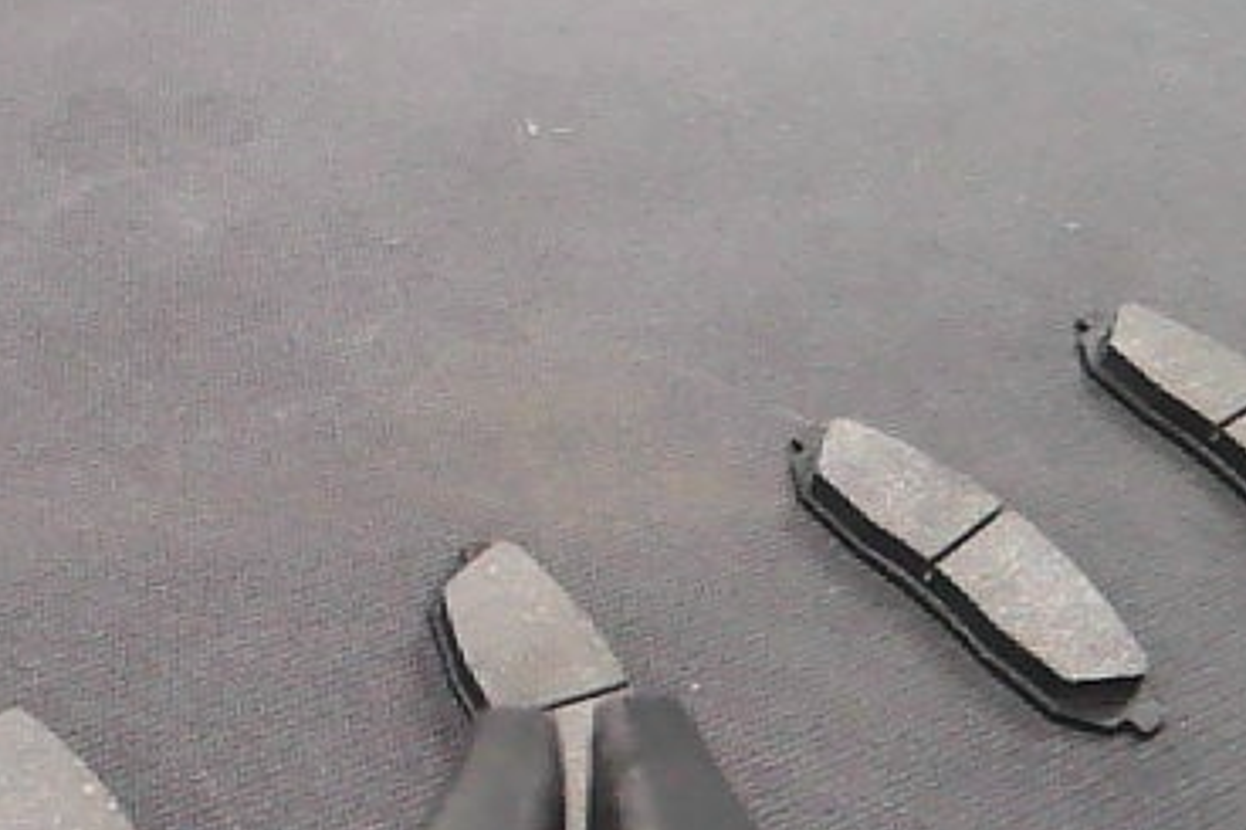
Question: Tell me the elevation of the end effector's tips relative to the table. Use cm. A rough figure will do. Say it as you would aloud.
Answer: twenty-one centimetres

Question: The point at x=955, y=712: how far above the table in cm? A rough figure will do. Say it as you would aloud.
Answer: zero centimetres

